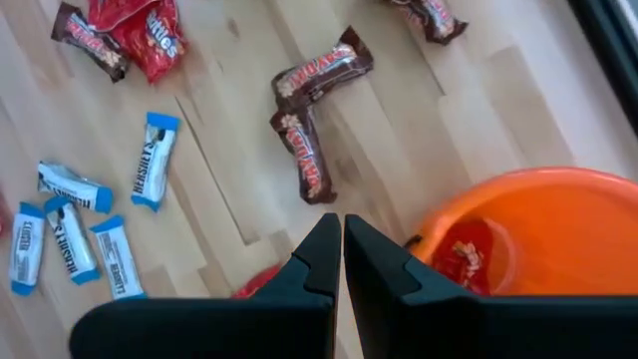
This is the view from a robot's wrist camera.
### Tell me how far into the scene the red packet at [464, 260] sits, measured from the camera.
10.7 inches.

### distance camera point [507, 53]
11.3 inches.

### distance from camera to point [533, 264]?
10.3 inches.

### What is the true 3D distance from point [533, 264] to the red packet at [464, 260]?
2.1 inches.

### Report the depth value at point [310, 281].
2.5 inches.

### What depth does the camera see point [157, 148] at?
12.3 inches.

